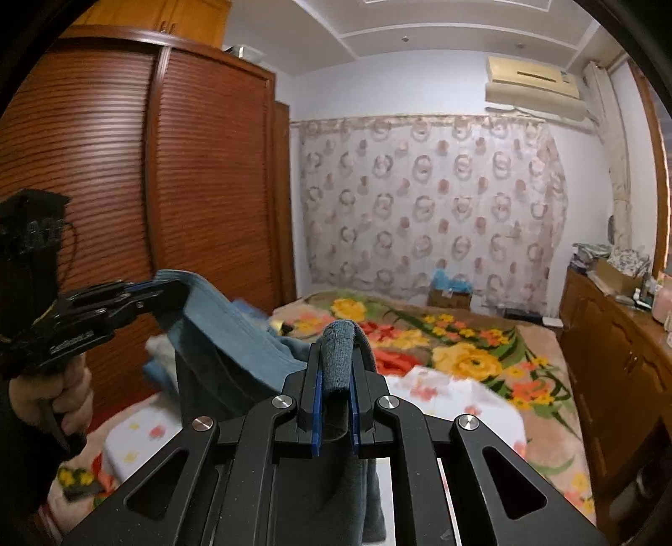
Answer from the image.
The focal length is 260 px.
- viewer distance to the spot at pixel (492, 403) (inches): 18.5
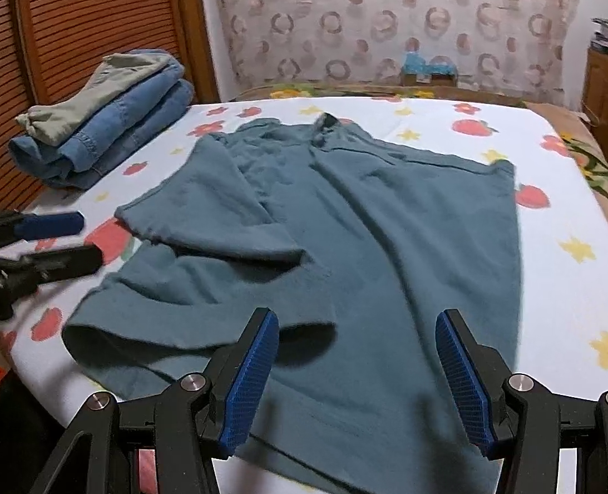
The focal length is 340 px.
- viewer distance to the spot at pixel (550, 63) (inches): 62.9
